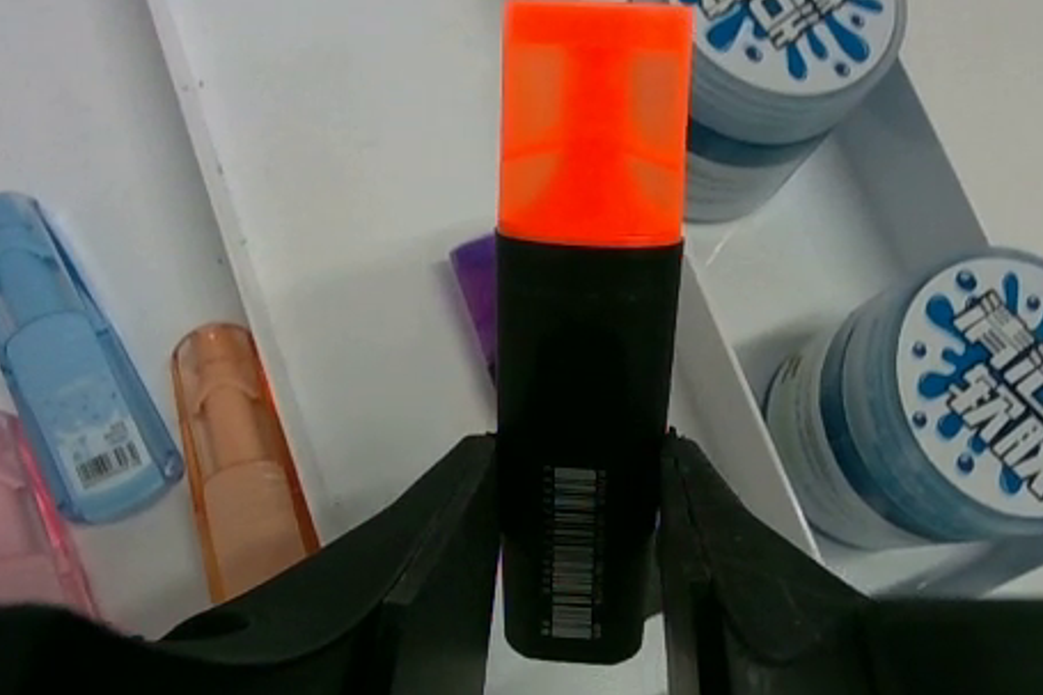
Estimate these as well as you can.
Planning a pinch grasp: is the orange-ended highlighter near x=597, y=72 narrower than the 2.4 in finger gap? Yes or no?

Yes.

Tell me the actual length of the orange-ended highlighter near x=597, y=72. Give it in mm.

About 100 mm.

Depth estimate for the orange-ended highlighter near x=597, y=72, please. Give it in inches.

About 4.5 in.

